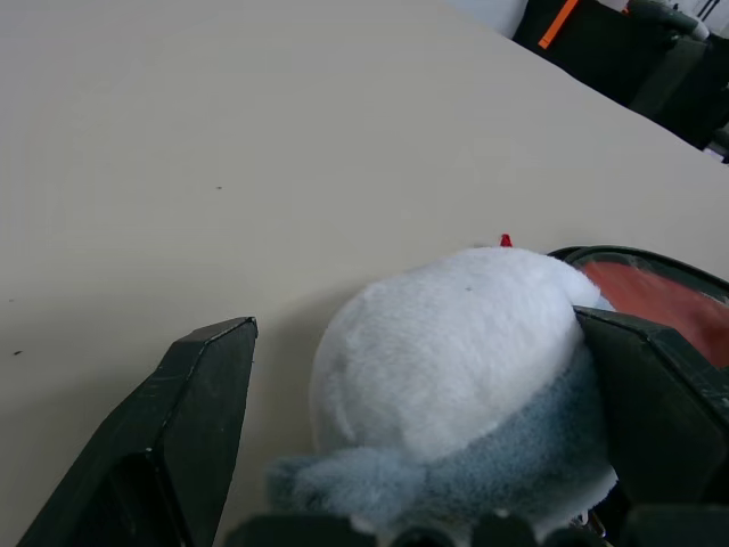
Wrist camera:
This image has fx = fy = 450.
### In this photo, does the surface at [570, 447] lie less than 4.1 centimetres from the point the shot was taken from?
no

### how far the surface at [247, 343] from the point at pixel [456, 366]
around 4.6 centimetres

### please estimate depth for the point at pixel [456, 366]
around 8.1 centimetres

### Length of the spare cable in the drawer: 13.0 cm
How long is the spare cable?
The spare cable is 13.0 cm long.

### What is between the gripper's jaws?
A plush toy.

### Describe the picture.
A white and blue-grey plush object sits between two black gripper jaws over a pale surface, with a dark-rimmed red item beside it and dark equipment in the background.

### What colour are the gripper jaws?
The gripper jaws are black.

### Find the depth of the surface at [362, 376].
around 8.4 centimetres

